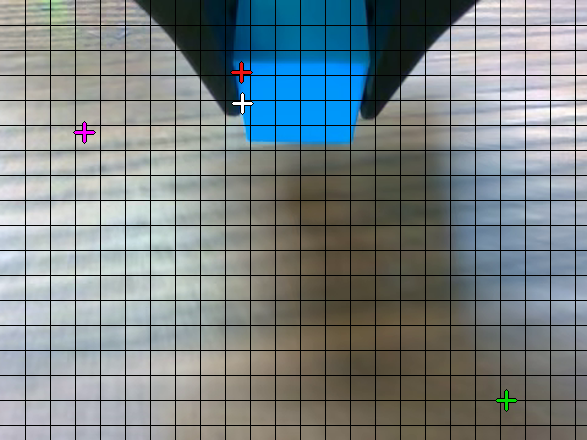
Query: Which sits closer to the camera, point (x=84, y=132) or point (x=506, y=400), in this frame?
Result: point (x=506, y=400)
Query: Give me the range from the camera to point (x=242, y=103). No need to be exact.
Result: 3 in
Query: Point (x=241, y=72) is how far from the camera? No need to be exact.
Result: 3 in
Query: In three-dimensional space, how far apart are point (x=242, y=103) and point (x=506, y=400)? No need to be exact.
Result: 4 in
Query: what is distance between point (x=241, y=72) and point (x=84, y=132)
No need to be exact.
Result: 3 in
